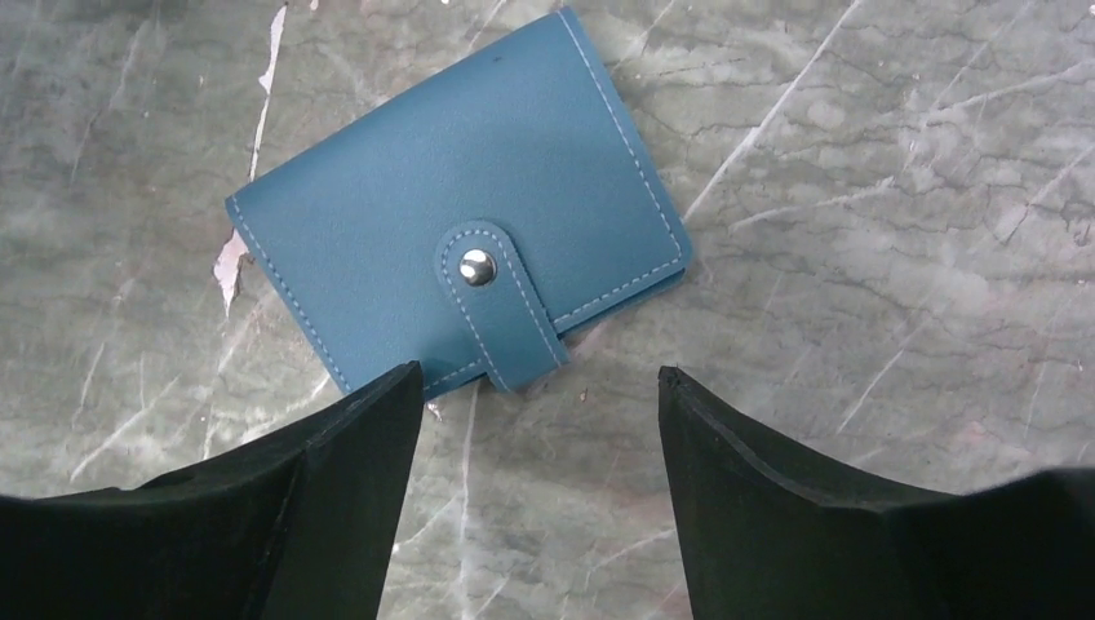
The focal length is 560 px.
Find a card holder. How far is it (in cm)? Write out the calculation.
Position in the image: (469, 226)
Opposite edges: (302, 329), (640, 141)
Apparent size = √((640 - 302)² + (329 - 141)²) = 387 px
Actual size ≈ 10.4 cm
Distance from the camera = focal length × actual size / apparent size = 560 × 10.4 / 387 = 15.0 cm
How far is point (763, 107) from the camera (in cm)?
15.5
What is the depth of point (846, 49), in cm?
15.1
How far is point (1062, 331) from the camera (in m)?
0.16
